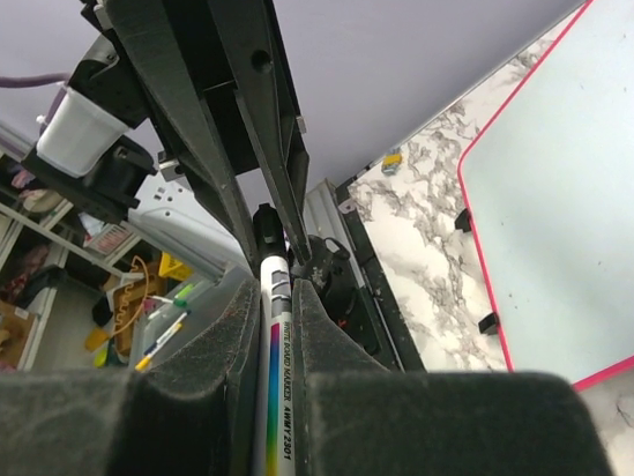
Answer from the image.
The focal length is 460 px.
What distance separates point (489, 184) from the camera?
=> 55.9 centimetres
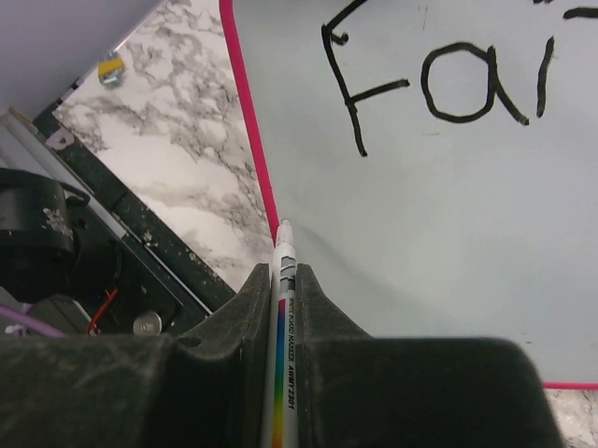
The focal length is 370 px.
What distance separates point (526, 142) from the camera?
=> 16.9 centimetres
